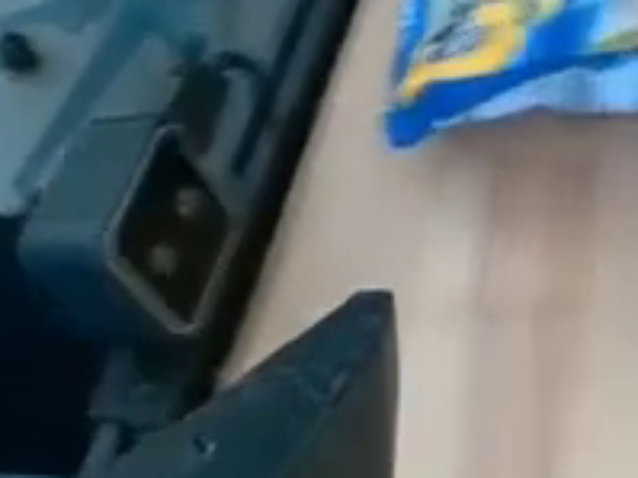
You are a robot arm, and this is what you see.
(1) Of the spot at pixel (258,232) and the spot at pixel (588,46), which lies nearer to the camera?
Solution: the spot at pixel (588,46)
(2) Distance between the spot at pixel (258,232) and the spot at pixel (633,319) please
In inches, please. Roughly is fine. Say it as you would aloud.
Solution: four inches
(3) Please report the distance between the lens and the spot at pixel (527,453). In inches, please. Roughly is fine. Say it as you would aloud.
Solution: nine inches
